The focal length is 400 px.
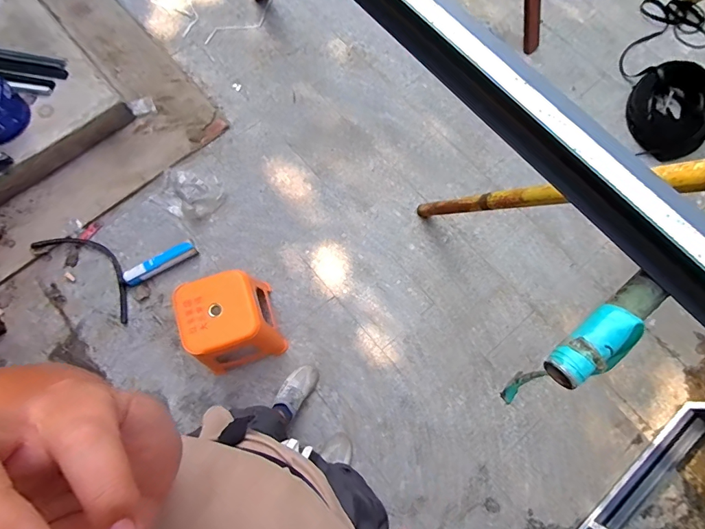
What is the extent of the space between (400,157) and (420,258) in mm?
505

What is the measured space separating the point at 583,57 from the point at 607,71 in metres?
0.143

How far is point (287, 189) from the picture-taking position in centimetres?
180.8

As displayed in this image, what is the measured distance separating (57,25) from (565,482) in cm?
308.9

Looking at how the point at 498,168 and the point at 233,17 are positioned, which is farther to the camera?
the point at 233,17

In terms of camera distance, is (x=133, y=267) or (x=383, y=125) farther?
(x=383, y=125)

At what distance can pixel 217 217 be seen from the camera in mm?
1771

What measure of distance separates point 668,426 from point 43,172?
2.762 m

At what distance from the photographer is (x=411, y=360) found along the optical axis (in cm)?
157.8

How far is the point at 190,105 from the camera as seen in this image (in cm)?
195.1

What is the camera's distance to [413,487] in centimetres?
143.0

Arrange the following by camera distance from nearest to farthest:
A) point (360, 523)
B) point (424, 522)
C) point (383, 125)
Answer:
point (360, 523) < point (424, 522) < point (383, 125)

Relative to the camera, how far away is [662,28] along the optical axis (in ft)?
6.957

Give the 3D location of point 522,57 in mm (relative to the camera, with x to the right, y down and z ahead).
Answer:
(863, -1047, 2031)

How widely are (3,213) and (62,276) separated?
39.9 cm

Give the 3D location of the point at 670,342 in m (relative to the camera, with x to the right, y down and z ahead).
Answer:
(1.322, 0.323, 1.613)

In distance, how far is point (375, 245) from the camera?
171.8 cm

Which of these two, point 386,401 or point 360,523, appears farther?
point 386,401

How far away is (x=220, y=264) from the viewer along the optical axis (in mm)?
1722

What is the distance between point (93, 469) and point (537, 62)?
240.1 centimetres

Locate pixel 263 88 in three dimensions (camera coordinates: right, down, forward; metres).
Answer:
(-0.432, -0.859, 2.002)

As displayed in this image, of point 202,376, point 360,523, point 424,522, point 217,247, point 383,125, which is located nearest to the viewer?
point 360,523

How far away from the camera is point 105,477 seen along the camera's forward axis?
143 mm
